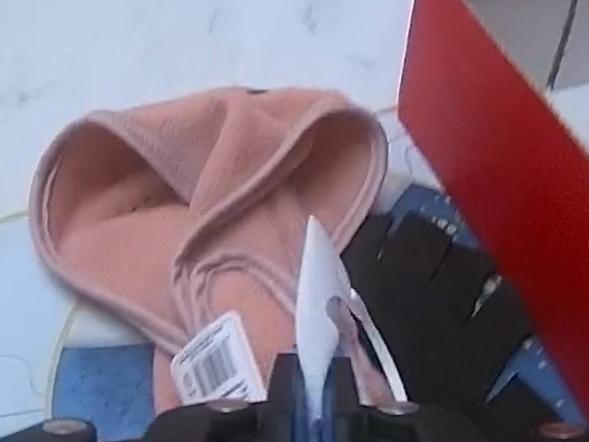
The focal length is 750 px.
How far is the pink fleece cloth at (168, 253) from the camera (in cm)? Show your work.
Physical size: about 13.7 cm
Edge pixels: (57, 274), (363, 218)
Apparent size = sqrt((363 - 57)^2 + (274 - 218)^2) = 311 px
Depth = focal length * physical size / apparent size = 750 * 13.7 / 311 = 33.0 cm
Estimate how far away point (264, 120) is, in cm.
33.1
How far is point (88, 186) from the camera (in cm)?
32.7
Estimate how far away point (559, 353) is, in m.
0.303
